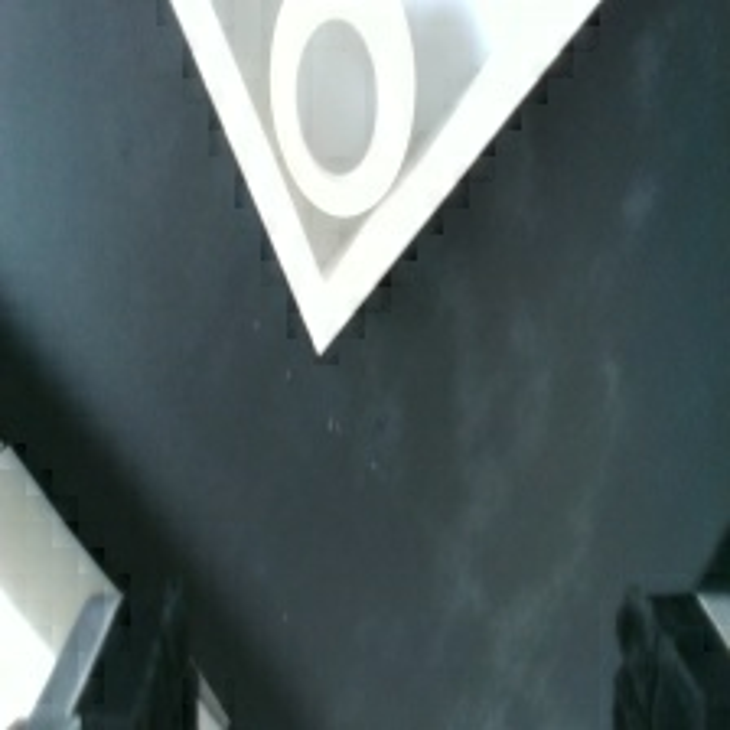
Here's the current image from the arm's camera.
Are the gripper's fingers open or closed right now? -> Open
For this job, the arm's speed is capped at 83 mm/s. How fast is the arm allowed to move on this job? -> The arm may move at up to 83 mm/s.
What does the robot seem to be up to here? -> Perhaps picking or placing a white ring
How much distance separates the camera from pixel (327, 695)? Round it. Say it as you would aloud. -> Sixteen centimetres.
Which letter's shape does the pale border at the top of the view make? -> V
Where along the depth axis is the spot seen at (343, 99), counting from the camera? Round it. Say it as you would aloud. -> Fourteen centimetres.
